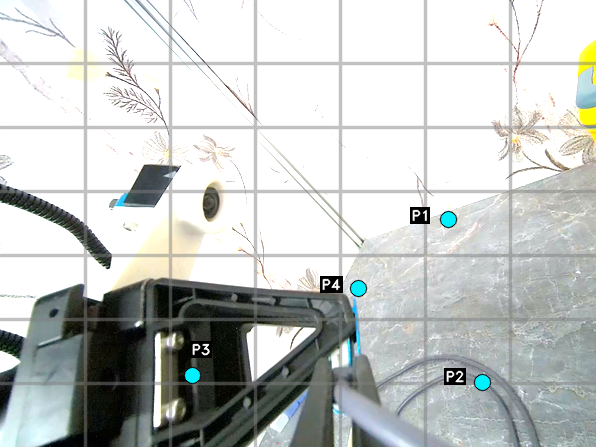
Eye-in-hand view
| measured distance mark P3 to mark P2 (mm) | 336 |
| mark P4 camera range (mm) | 671 |
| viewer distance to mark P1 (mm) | 554 |
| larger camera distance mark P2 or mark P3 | mark P2 |
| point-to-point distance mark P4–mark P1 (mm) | 254 |
